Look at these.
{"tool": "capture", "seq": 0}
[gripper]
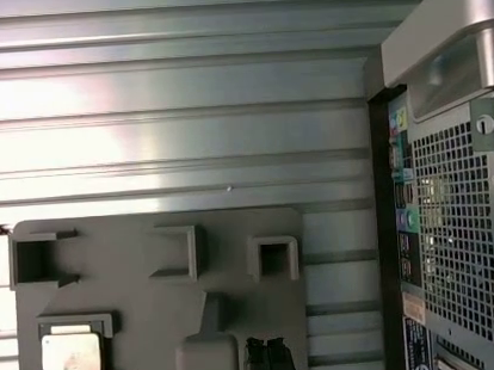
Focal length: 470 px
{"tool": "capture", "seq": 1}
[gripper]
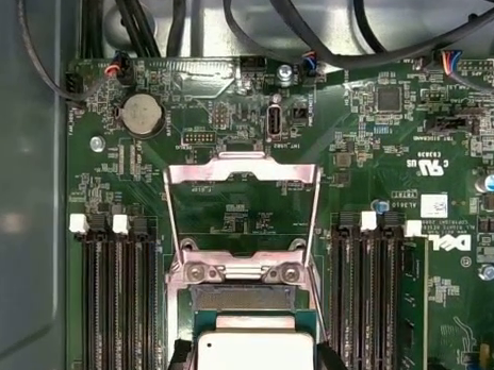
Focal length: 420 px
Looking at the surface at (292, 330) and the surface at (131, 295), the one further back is the surface at (131, 295).
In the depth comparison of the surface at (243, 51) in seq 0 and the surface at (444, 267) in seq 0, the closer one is the surface at (444, 267) in seq 0.
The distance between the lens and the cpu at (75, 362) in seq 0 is 33.3 centimeters.
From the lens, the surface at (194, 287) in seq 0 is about 35.5 centimeters away.
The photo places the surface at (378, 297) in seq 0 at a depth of 36.4 centimeters.
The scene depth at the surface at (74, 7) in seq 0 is 36.8 centimeters.
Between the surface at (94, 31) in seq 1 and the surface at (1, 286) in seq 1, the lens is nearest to the surface at (1, 286) in seq 1.
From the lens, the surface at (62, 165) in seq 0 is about 36.2 centimeters away.
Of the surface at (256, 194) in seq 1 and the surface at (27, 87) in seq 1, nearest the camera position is the surface at (27, 87) in seq 1.
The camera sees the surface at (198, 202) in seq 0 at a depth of 36.4 centimeters.
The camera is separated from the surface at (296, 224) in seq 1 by 21.4 centimeters.
